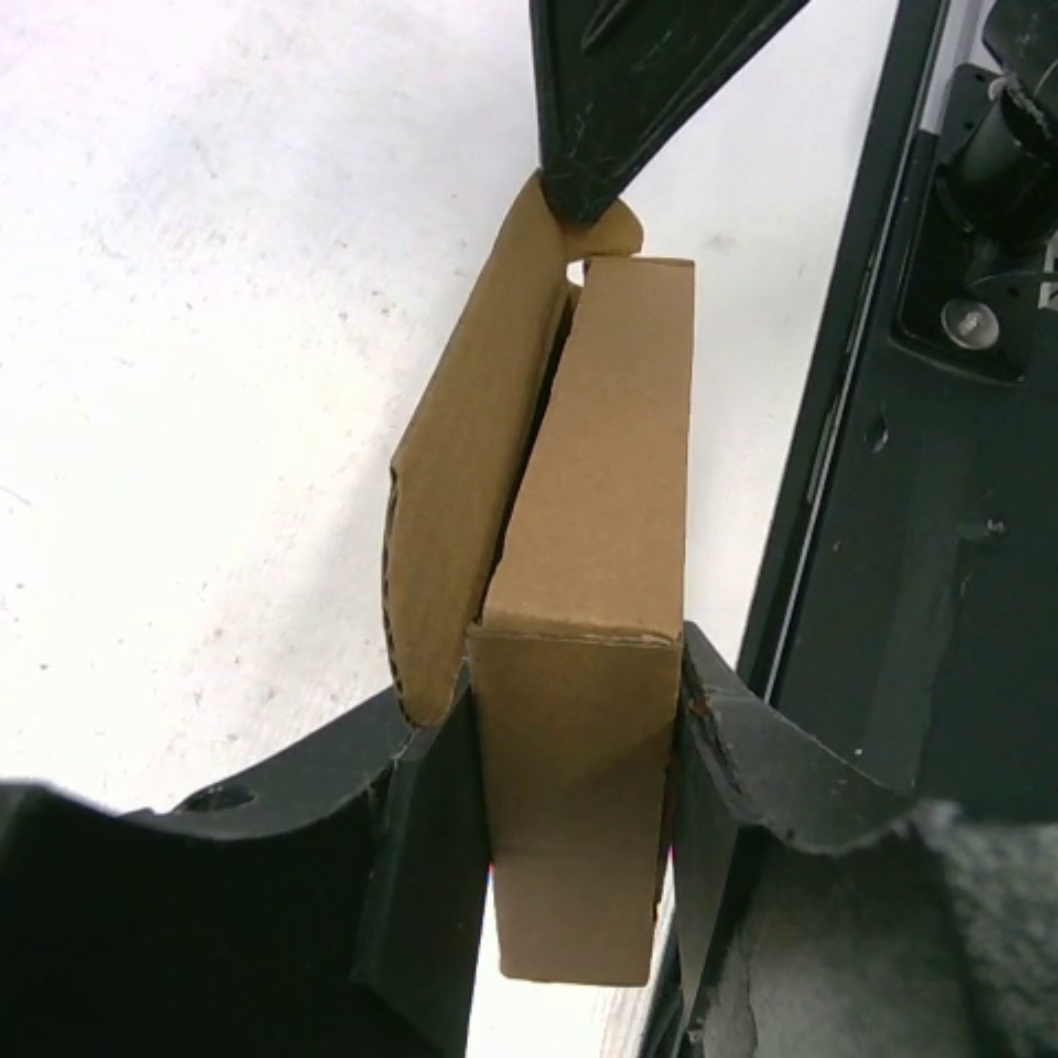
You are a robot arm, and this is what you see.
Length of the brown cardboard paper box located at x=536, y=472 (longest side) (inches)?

5.8 inches

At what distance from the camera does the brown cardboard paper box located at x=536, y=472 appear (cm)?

12.7 centimeters

